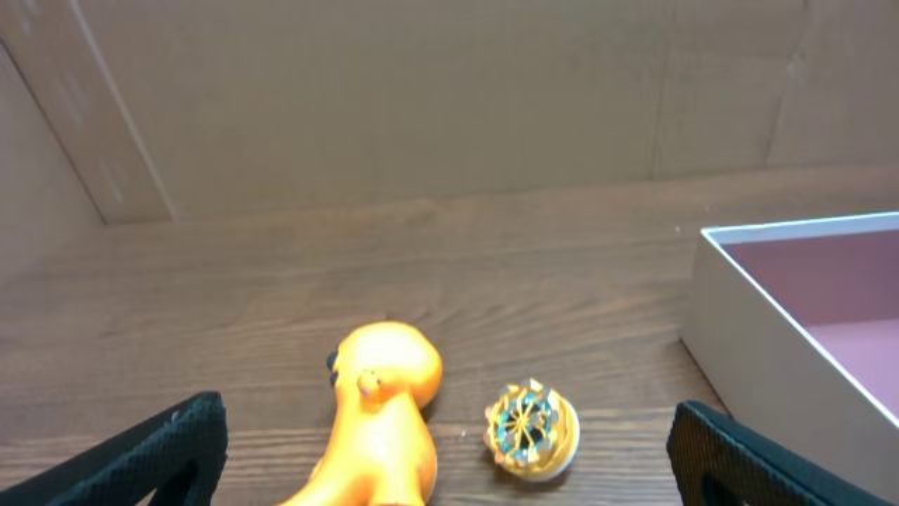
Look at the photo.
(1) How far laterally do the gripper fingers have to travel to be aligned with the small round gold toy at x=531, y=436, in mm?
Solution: right: 44mm
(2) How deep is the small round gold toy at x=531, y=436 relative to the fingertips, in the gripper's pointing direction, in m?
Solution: 0.106m
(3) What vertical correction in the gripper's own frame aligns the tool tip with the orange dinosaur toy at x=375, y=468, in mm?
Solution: down: 103mm
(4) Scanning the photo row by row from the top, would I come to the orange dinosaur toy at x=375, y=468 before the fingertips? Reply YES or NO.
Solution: NO
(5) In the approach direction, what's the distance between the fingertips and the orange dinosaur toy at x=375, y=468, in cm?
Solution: 6.9cm
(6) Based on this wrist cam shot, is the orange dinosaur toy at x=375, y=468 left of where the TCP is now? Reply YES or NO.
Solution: YES
